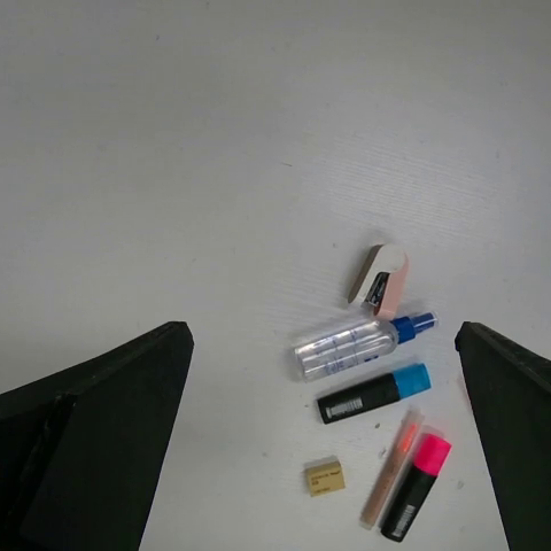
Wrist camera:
Straight-line distance, gripper fingertips to the pink-capped highlighter seen at (413, 486)?

329 millimeters.

the stapler seen at (380, 277) less than 200 millimeters from the end effector fingertips
(yes/no)

No.

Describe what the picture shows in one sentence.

Two dark gripper fingers frame a pale surface holding a small stapler, a clear bottle with a blue top, two dark highlighters with bright caps, a slim orange-toned item and a small tan block.

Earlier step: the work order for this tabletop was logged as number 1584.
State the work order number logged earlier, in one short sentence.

The work order number was 1584.

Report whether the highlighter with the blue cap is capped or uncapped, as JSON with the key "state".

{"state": "capped"}

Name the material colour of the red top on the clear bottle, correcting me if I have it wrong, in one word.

Blue

